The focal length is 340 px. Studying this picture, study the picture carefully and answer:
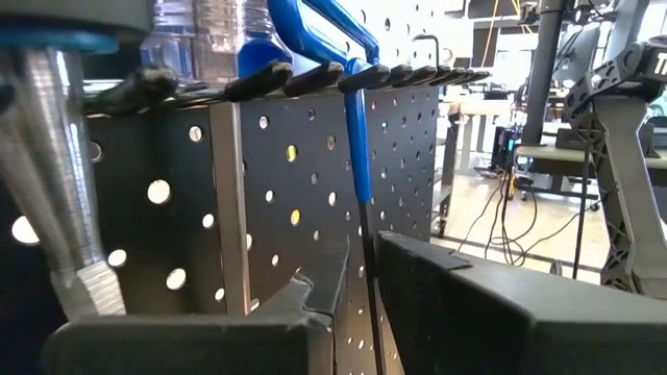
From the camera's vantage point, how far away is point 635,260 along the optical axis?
354 mm

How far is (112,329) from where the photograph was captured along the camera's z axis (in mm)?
35

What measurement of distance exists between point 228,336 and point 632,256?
0.462 metres

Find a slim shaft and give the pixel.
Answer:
[370, 272]

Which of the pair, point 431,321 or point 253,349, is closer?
point 253,349

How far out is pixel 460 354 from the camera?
5.5 centimetres

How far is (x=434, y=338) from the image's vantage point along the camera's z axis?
65mm

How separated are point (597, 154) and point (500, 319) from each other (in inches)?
18.92

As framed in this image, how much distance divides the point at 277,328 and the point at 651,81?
55.4 cm

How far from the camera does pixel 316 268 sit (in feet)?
0.256

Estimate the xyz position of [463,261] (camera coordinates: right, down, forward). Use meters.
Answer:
(0.025, 0.014, 0.067)

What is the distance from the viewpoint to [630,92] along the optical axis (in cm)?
41.2

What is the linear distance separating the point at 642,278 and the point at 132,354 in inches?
18.39

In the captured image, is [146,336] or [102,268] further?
[102,268]

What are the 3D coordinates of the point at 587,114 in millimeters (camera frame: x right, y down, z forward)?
(323, -99, 429)

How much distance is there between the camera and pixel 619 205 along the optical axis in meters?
0.383

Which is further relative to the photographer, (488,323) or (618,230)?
(618,230)

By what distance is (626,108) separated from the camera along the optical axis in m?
0.411
